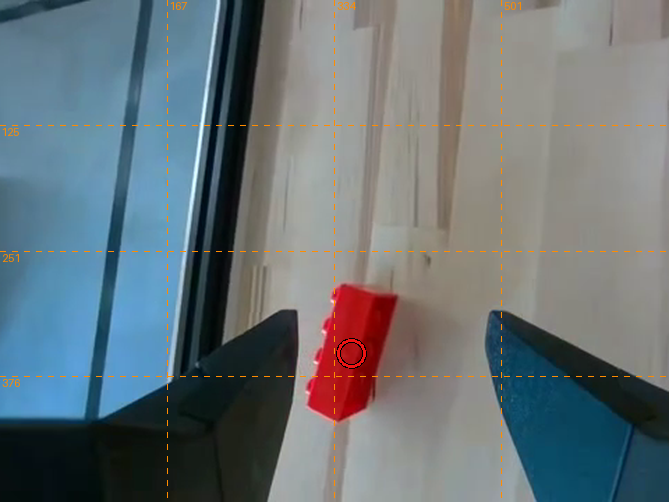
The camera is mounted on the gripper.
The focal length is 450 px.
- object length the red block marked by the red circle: 0.066 m
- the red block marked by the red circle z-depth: 0.214 m
